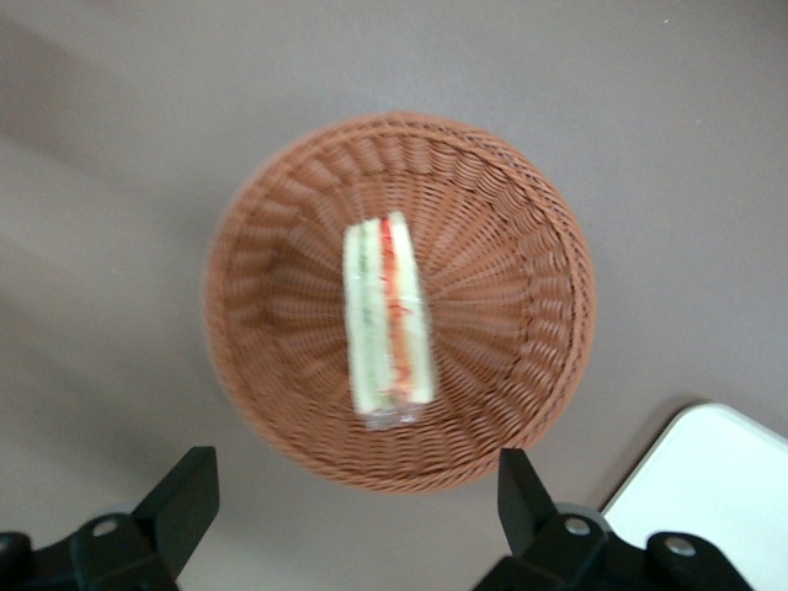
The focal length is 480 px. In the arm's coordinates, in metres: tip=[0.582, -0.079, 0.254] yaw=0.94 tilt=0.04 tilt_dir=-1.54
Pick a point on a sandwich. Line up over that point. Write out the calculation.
Sandwich: at (388, 317)
Spot straight below the gripper: (384, 341)
Error right in the image ≈ 0.003 m
Error up in the image ≈ 0.013 m
Image right, in the arm's axes = (cos(yaw), sin(yaw)) = (cos(0.94), sin(0.94)) = (0.590, 0.808)
Image up, in the arm's axes = (-sin(yaw), cos(yaw)) = (-0.808, 0.590)
Move = error right · image right + error up · image up = 0.003 · (0.590, 0.808) + 0.013 · (-0.808, 0.590) = (-0.009, 0.010) m
New position = tip + move = (0.582, -0.079) + (-0.009, 0.010) = (0.573, -0.069) m
Length of the move = √((-0.009)² + 0.010²) = 0.013 m
Lined up before the move (within 0.02 m)? 0.013 < 0.02, so yes
